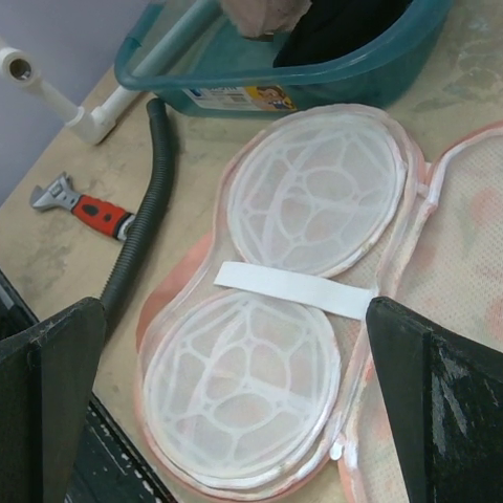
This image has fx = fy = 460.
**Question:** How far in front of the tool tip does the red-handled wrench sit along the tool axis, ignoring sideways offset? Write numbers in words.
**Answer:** eleven inches

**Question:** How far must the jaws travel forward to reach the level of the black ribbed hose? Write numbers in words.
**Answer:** ten inches

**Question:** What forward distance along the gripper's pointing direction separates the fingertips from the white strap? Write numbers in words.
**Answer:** four inches

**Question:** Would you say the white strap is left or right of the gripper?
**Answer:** right

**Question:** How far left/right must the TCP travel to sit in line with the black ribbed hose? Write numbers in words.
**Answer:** three inches left

